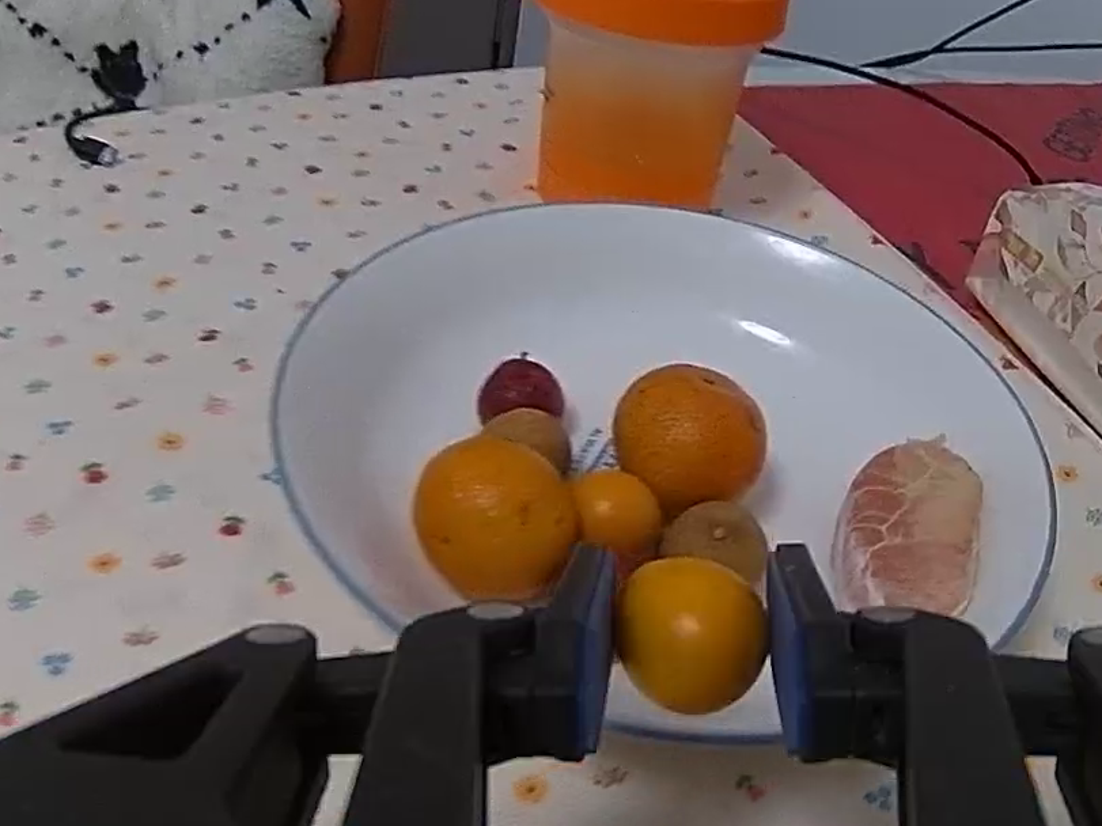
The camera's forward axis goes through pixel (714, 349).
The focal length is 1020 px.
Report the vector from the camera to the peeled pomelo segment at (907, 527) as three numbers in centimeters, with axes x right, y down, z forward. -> [5.2, 4.9, 24.6]
